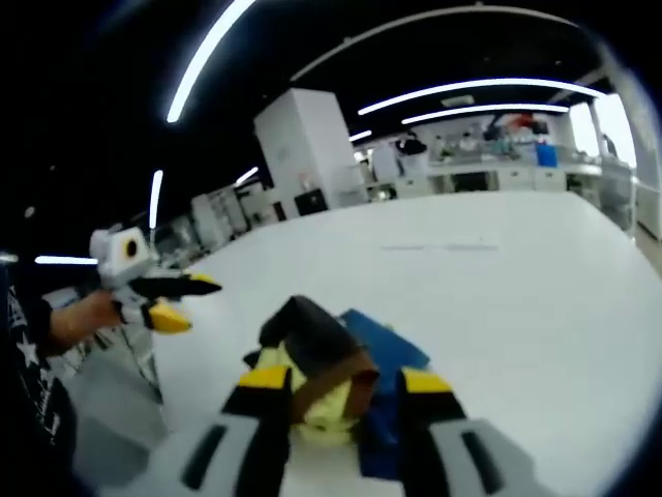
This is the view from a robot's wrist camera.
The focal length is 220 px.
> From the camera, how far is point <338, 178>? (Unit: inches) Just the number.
116.6
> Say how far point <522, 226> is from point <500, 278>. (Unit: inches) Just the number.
10.1
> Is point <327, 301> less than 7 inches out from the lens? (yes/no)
no
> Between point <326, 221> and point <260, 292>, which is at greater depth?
point <326, 221>
